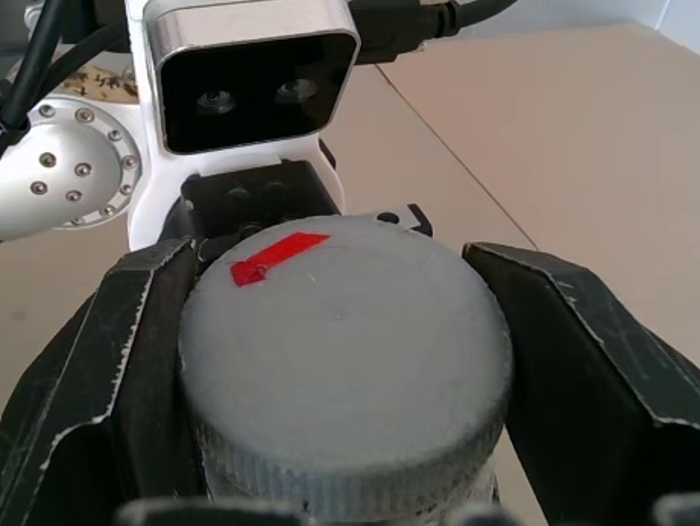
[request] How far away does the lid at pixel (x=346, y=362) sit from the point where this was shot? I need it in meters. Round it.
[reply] 0.08 m
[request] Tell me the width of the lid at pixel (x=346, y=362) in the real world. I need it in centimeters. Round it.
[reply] 4 cm
